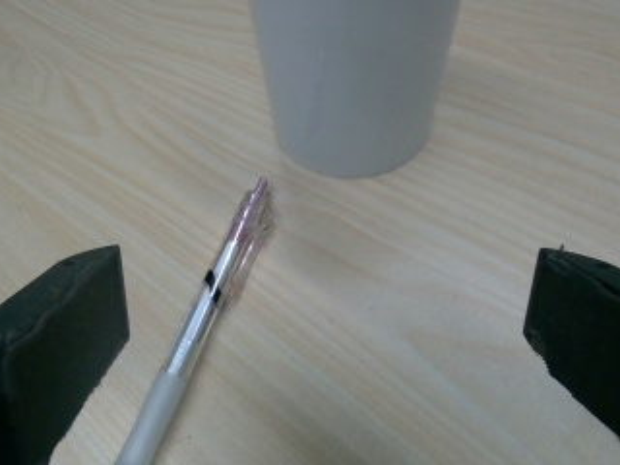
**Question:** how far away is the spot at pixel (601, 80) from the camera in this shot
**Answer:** ~22.8 cm

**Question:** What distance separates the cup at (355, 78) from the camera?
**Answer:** ~15.7 cm

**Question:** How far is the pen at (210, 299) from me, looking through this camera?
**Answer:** ~16.8 cm

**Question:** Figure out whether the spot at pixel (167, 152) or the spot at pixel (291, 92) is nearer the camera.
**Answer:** The spot at pixel (291, 92)

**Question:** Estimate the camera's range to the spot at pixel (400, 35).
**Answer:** ~14.6 cm

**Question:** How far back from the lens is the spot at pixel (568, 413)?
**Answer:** ~14.2 cm

